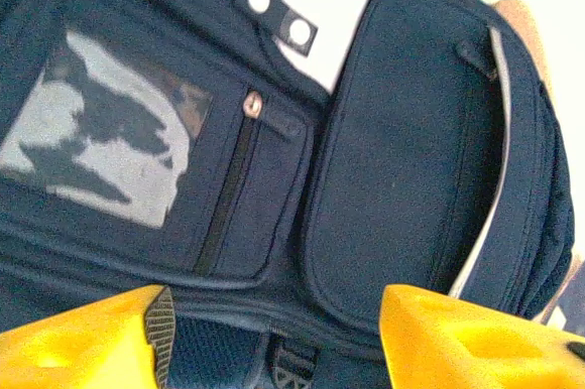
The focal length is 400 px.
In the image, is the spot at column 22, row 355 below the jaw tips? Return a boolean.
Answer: True
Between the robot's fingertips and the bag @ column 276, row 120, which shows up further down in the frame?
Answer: The robot's fingertips
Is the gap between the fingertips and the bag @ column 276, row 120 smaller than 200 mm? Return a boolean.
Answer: True
